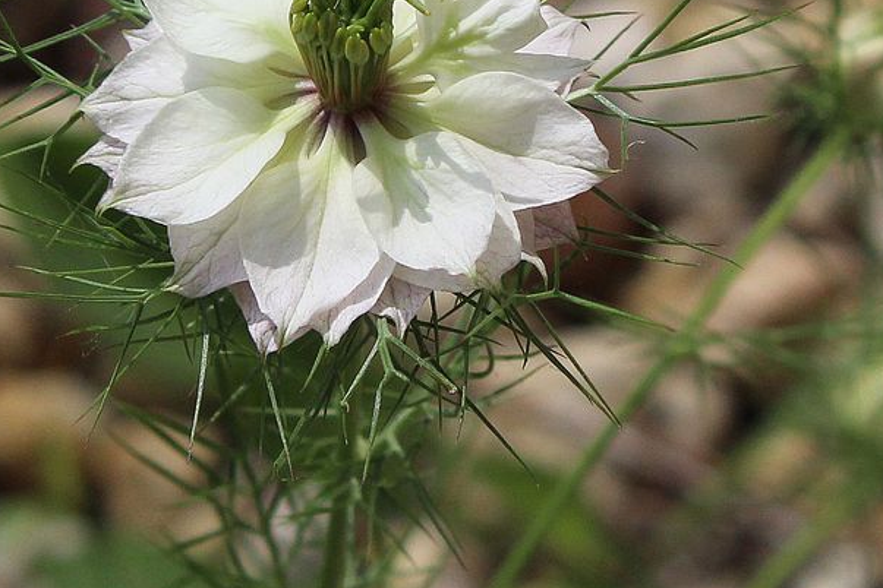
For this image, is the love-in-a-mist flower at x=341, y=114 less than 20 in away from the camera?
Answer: Yes.
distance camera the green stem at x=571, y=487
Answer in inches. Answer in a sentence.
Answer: Looking through the camera, the green stem at x=571, y=487 is about 9.3 in away.
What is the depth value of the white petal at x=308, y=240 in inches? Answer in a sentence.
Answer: Seen from the camera, the white petal at x=308, y=240 lies at a depth of 7.6 in.
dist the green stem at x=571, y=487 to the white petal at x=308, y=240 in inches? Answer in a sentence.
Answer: The 3D distance between the green stem at x=571, y=487 and the white petal at x=308, y=240 comes to 2.1 in.
